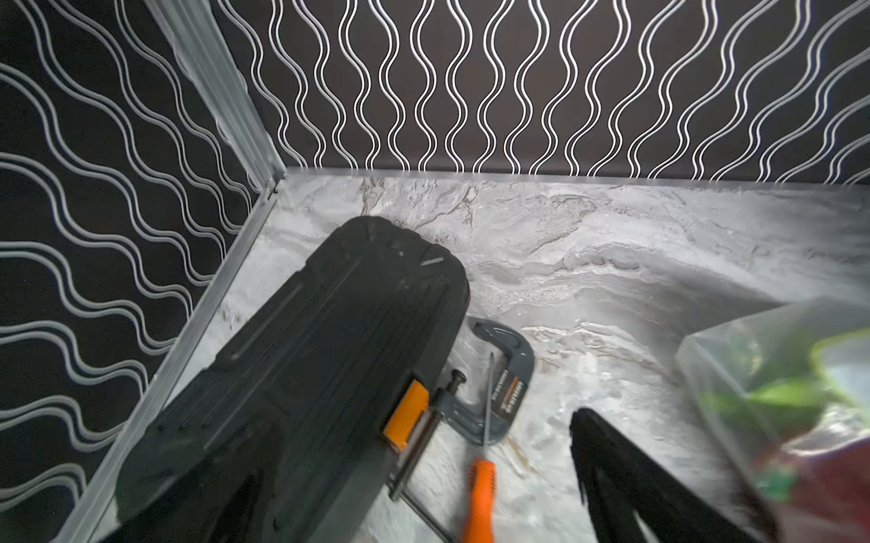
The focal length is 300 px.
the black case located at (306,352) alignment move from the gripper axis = Left 9 centimeters and down 7 centimeters.
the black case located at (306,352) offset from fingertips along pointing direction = 10 centimeters.
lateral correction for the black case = Left.
